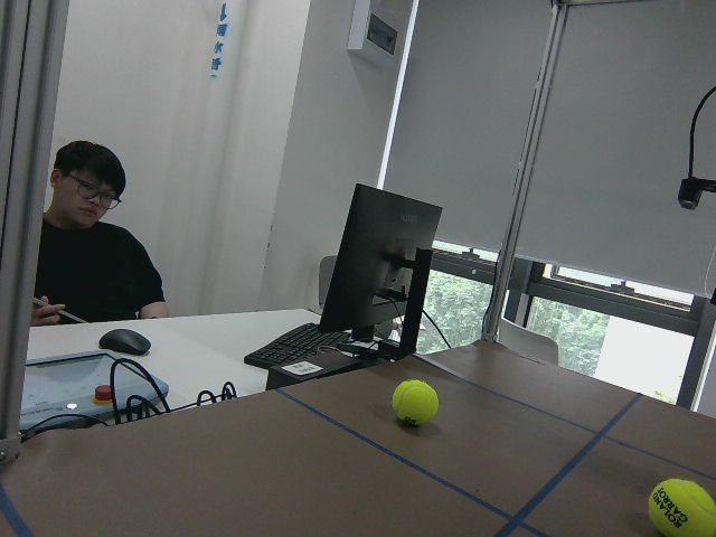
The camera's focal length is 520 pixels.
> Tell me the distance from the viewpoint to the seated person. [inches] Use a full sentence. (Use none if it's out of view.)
The camera sees the seated person at a depth of 63.0 inches.
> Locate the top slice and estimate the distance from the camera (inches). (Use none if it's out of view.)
none
